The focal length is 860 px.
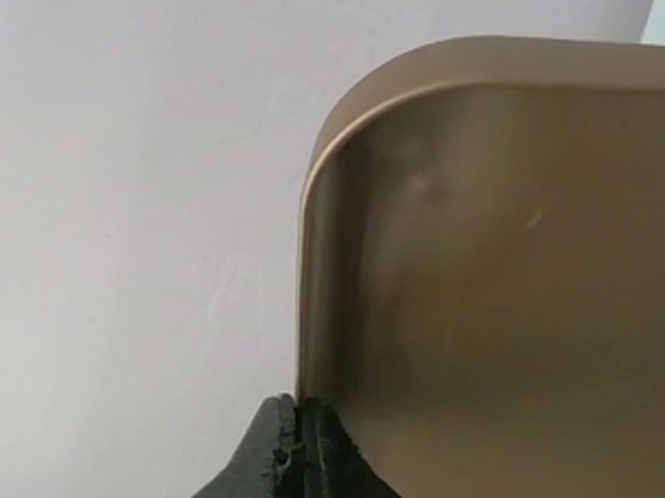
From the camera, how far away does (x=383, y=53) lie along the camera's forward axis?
84.9cm

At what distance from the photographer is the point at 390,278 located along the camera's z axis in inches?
5.24

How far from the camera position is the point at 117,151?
823 mm

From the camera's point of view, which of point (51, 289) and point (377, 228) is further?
point (51, 289)

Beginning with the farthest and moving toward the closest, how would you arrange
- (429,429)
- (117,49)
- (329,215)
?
(117,49), (429,429), (329,215)

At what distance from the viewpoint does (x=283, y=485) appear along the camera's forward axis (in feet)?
0.32

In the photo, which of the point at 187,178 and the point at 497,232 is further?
the point at 187,178

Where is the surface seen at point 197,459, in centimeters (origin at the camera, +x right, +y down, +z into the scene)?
(-14.2, 22.2, 88.5)

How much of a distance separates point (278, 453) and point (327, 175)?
3.9 cm

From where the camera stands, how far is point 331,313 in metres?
0.14

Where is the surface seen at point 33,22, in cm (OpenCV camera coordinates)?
(-27.5, -20.7, 79.3)

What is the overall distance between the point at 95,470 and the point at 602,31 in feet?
2.25

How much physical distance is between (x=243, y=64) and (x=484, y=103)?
0.74 meters

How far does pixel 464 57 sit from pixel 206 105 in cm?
73.2

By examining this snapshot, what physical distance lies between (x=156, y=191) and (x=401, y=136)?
2.419 feet

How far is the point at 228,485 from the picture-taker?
98mm

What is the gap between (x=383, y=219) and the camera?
12.8 centimetres

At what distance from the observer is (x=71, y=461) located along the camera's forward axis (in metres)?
0.86

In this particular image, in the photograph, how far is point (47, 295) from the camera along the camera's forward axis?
2.736ft

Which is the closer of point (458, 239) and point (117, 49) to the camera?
point (458, 239)

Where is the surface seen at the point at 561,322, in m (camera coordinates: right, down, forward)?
(0.036, 0.012, 0.134)

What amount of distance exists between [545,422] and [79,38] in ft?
2.44

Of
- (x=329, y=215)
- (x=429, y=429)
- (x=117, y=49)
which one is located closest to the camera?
(x=329, y=215)
